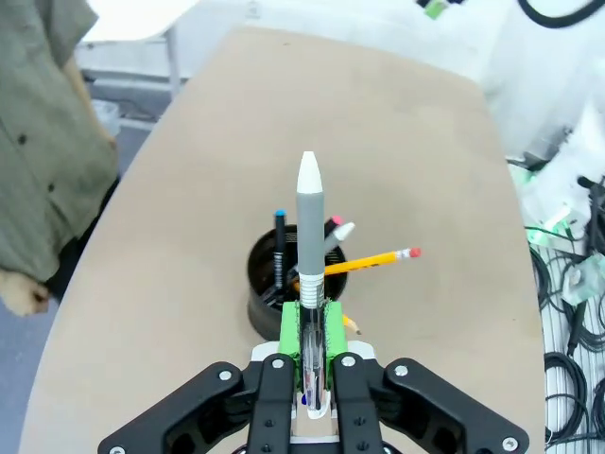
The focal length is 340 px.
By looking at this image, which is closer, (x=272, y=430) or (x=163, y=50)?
(x=272, y=430)

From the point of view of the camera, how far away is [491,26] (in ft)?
4.017

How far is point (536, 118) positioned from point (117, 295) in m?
1.993

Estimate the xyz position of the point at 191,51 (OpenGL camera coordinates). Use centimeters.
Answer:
(-62.4, 101.4, -168.2)

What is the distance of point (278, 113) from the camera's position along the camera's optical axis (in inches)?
20.23

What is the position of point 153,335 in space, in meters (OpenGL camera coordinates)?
(-0.151, -0.106, -0.316)

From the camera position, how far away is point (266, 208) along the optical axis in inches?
16.34

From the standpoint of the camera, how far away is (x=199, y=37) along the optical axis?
1.607 metres

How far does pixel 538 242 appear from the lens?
63.3 centimetres

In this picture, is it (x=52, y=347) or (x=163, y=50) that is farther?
(x=163, y=50)

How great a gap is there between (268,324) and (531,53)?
173.4 centimetres

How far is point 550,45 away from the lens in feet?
3.756

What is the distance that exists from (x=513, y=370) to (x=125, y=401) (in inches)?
17.02

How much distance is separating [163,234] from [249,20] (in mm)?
1571

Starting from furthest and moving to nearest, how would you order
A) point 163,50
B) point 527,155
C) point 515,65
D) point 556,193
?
1. point 527,155
2. point 163,50
3. point 515,65
4. point 556,193

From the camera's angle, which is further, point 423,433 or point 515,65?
point 515,65

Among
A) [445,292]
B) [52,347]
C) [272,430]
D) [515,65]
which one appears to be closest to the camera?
[272,430]

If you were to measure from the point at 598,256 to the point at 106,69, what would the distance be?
96.89 inches

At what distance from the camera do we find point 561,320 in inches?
21.23

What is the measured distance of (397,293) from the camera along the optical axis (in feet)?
1.229

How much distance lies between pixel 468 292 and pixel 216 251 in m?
0.307

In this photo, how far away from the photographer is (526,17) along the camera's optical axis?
3.598 ft

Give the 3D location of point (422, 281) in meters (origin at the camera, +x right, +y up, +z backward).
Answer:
(0.142, -0.059, -0.387)
